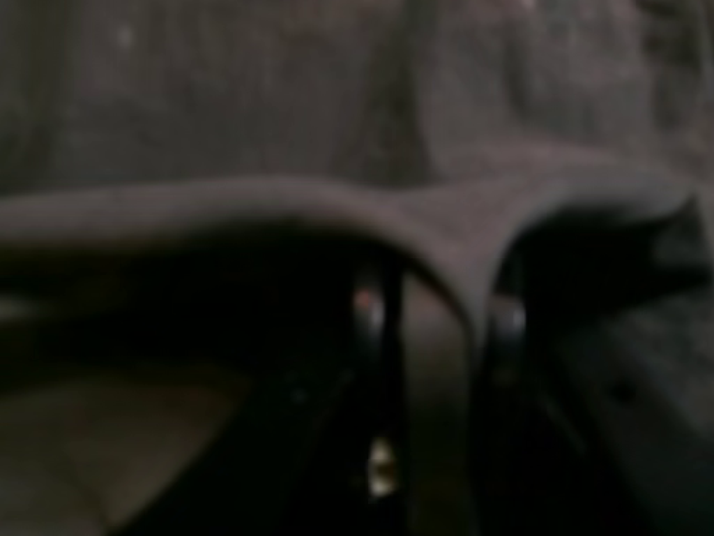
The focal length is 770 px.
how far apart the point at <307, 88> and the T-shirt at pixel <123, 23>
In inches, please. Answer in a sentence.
They're about 2.5 inches apart.
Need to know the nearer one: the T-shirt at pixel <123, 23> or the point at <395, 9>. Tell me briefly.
Should be the point at <395, 9>.
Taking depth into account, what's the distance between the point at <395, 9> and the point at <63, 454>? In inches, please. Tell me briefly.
Somewhere around 4.8 inches.
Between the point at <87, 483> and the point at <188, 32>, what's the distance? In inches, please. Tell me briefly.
About 4.6 inches.
